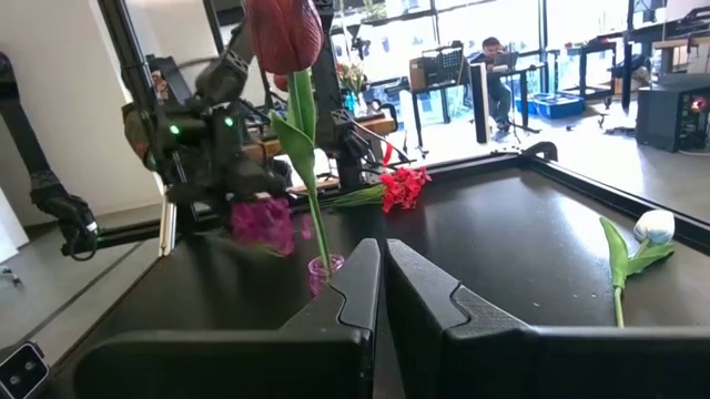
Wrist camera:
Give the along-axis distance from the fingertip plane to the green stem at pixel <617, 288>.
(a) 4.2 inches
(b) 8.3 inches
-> (b) 8.3 inches
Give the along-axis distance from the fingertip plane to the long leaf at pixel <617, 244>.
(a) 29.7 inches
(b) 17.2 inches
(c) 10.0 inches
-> (c) 10.0 inches
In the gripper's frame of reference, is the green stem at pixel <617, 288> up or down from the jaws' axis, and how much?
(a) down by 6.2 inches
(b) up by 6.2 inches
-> (a) down by 6.2 inches
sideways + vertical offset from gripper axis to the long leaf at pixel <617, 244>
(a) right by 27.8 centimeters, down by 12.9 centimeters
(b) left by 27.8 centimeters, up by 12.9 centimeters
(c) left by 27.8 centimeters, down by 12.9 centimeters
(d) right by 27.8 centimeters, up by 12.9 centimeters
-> (a) right by 27.8 centimeters, down by 12.9 centimeters
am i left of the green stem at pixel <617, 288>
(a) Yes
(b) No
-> (a) Yes
